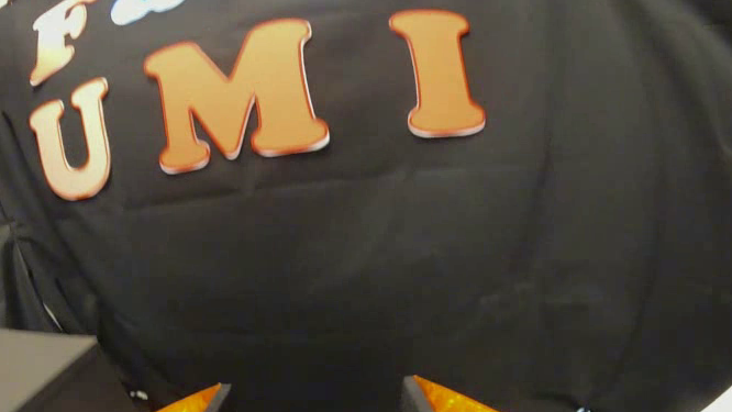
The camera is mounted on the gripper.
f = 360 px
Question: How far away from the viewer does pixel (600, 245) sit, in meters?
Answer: Around 0.75 m.

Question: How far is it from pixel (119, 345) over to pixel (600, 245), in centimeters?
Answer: Around 149 cm.

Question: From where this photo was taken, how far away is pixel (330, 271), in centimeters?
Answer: Around 77 cm.

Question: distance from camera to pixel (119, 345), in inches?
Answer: Around 36 in.

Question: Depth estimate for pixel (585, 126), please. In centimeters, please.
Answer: Around 70 cm.

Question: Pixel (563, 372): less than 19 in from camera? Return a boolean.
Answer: False

